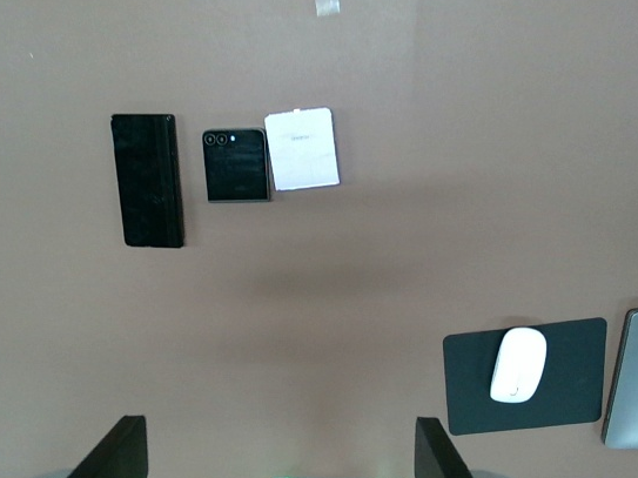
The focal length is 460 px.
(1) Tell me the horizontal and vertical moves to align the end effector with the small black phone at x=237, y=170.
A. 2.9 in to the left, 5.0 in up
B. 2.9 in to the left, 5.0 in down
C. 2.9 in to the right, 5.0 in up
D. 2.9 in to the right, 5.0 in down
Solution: A
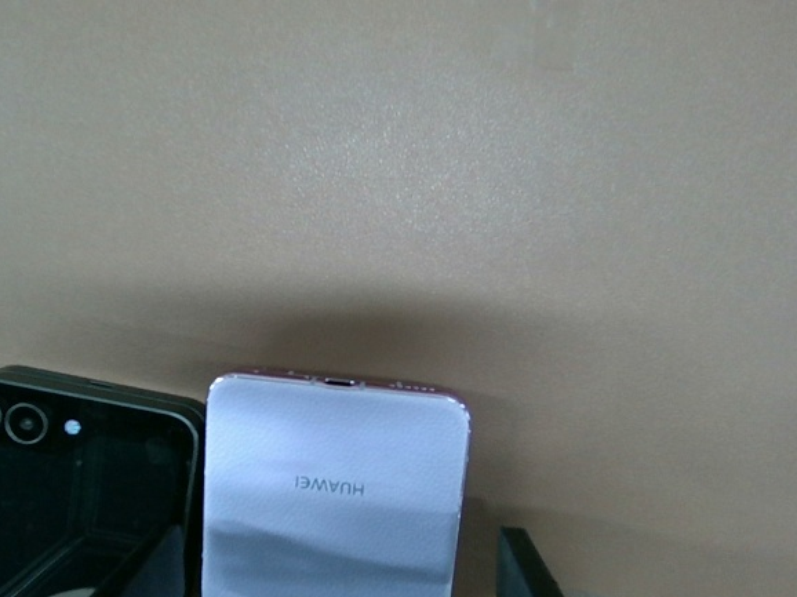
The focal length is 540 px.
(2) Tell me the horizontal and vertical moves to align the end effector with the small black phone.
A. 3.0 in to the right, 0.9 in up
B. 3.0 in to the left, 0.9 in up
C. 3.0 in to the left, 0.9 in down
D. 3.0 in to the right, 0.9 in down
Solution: B
